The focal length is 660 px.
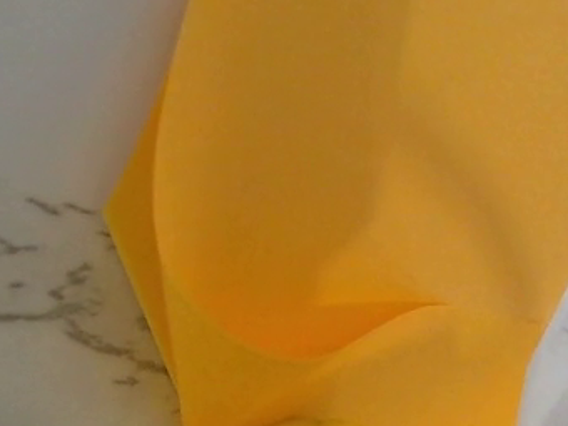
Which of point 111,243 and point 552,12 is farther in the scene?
point 552,12

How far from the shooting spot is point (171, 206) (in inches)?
2.50

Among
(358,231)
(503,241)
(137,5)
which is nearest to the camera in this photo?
(137,5)

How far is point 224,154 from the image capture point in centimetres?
6.5

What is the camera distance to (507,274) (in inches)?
4.23

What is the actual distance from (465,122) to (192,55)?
42 mm

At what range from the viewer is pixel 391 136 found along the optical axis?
7.9 cm

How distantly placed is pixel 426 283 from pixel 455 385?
0.99 inches

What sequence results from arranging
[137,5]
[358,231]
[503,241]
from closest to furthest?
[137,5] < [358,231] < [503,241]

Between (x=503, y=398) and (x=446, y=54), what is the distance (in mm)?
72

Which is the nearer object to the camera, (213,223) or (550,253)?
(213,223)

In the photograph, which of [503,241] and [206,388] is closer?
[206,388]

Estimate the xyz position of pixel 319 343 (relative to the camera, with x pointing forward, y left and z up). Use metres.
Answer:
(0.083, -0.005, -0.017)

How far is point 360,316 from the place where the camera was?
0.284 feet

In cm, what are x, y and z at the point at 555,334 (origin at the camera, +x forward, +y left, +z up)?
(13.1, -5.6, -2.5)

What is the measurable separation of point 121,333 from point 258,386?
20mm

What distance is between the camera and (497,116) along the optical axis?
0.299 feet

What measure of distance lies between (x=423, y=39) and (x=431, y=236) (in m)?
0.028

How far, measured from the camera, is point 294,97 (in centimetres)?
6.8

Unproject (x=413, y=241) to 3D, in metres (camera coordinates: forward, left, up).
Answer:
(0.089, -0.018, -0.004)

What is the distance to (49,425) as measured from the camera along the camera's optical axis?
6.3 cm

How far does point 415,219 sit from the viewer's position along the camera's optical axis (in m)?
0.087
